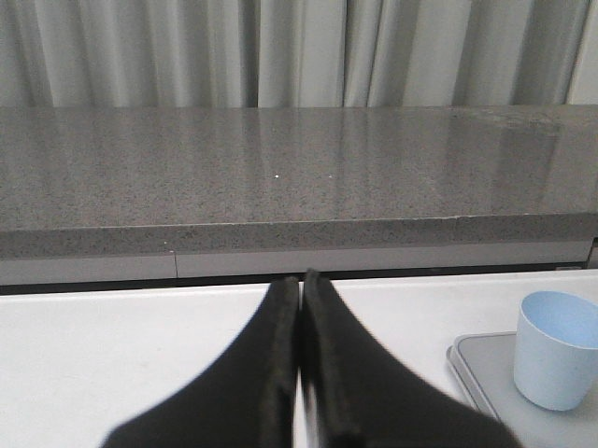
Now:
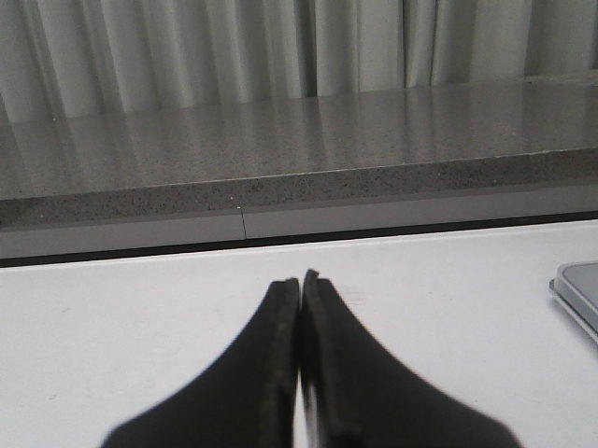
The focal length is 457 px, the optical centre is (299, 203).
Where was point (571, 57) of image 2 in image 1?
[495, 91]
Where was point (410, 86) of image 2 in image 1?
[348, 105]
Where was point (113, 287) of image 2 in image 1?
[38, 332]
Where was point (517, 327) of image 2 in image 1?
hidden
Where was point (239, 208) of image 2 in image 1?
[172, 252]
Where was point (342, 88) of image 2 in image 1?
[283, 101]
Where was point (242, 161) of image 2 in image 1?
[178, 199]
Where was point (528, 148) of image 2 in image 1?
[442, 211]
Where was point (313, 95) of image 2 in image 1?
[254, 105]
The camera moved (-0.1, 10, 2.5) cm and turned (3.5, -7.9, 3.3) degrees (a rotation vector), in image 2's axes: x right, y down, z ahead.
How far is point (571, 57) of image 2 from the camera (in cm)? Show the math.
Match in image 1: (495, 91)
Lens distortion: small
With the camera's turn undone = (495, 91) rotated by (-3.5, 7.9, -3.3) degrees = (565, 100)
Parallax in y = 100 - 57 = 43 px
Pixels from centre = 100 - 203 = -103 px
Depth = (focal length · move down - pixels from centre · move ahead) / parallax = (457 · 10 - (-103) · 2.5) / 43 = (4570 - (-257.5)) / 43 = 4827.5 / 43 = 112.3 cm
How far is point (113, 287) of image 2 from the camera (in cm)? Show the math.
Match in image 1: (38, 332)
Lens distortion: small
With the camera's turn undone = (38, 332) rotated by (-3.5, 7.9, -3.3) degrees = (120, 366)
Parallax in y = 366 - 287 = 79 px
Pixels from centre = 366 - 203 = 163 px
Depth = (focal length · move down - pixels from centre · move ahead) / parallax = (457 · 10 - 163 · 2.5) / 79 = (4570 - 407.5) / 79 = 4162.5 / 79 = 52.7 cm
